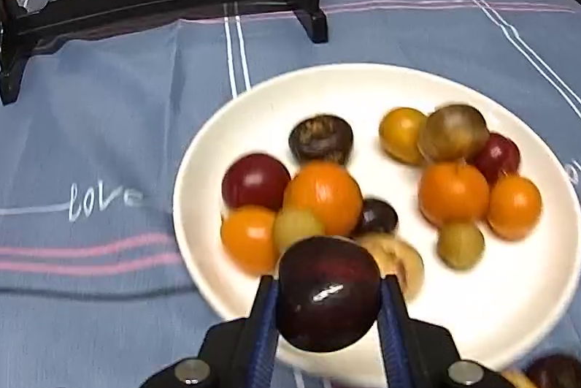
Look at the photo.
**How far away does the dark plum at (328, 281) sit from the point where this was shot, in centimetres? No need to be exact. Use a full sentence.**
Seen from the camera, the dark plum at (328, 281) lies at a depth of 11 cm.

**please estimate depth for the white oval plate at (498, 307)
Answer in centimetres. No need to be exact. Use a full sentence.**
In this image, the depth of the white oval plate at (498, 307) is roughly 24 cm.

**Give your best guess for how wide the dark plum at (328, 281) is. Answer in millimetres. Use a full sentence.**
The true width of the dark plum at (328, 281) is 26 mm.

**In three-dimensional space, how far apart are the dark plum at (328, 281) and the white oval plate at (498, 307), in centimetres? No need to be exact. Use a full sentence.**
A straight line from the dark plum at (328, 281) to the white oval plate at (498, 307) would be 17 cm long.

